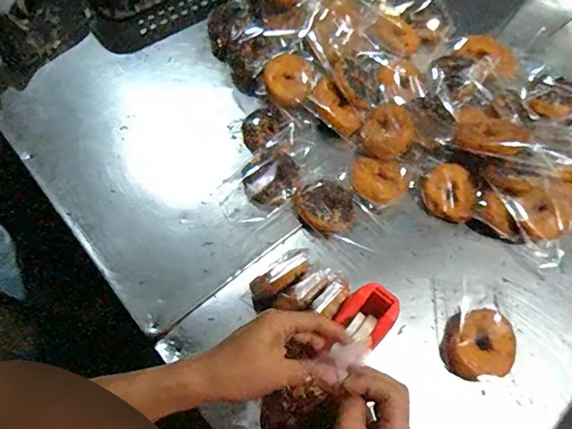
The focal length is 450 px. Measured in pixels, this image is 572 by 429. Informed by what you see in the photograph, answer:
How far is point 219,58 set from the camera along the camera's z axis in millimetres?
907

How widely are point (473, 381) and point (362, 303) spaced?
0.22m

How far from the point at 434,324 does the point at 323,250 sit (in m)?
0.20

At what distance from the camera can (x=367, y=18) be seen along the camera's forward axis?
91.0 centimetres

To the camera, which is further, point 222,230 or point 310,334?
point 222,230

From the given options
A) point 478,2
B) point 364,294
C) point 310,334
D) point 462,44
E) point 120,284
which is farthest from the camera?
point 478,2

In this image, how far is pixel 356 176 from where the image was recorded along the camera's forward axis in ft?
2.59

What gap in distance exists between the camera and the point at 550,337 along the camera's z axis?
28.14 inches

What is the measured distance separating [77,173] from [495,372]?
736mm

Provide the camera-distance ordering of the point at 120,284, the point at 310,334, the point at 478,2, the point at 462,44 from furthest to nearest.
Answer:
the point at 478,2
the point at 462,44
the point at 120,284
the point at 310,334

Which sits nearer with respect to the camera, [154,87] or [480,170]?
[480,170]

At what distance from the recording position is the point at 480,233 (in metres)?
0.78

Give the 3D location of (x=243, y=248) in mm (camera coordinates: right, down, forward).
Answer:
(-70, 56, 741)

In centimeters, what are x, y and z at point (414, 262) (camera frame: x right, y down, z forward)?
(20.8, 7.8, 75.2)

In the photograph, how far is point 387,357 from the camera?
689 mm

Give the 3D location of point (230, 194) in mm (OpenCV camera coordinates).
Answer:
(-94, -33, 765)

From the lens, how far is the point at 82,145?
2.621 ft

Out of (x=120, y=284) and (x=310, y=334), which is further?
(x=120, y=284)

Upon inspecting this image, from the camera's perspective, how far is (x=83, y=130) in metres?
0.81

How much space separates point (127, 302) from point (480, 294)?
1.819ft

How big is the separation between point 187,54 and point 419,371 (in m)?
0.71

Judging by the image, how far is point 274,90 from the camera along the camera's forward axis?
809 mm

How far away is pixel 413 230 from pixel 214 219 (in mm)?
333
